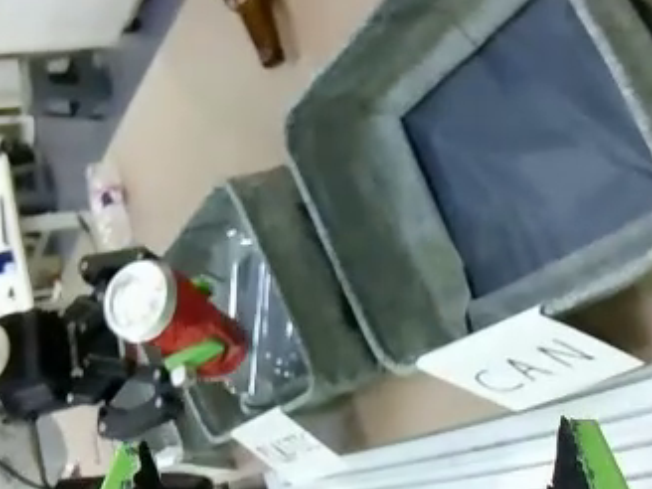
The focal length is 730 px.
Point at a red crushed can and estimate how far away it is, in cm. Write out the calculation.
Location: (152, 305)
Edge pixels: (158, 348), (198, 286)
Size in the image = √((198 − 158)² + (348 − 286)²) = 74 px
Real size ≈ 4.7 cm
Distance from the camera = focal length × real size / size in the image = 730 × 4.7 / 74 = 46.4 cm
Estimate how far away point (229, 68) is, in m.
0.82
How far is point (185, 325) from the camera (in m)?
0.45
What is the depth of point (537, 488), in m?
0.72
